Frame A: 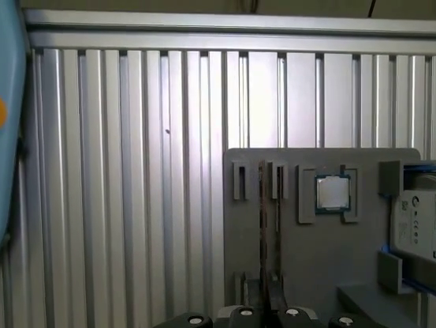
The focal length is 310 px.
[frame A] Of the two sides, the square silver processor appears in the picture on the right.
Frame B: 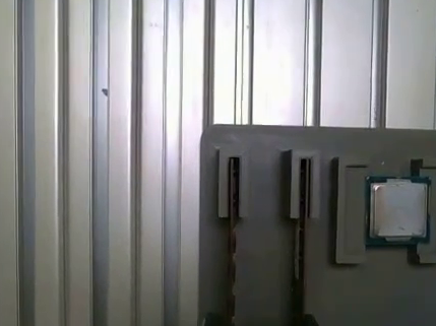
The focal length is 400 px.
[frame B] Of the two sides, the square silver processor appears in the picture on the right.
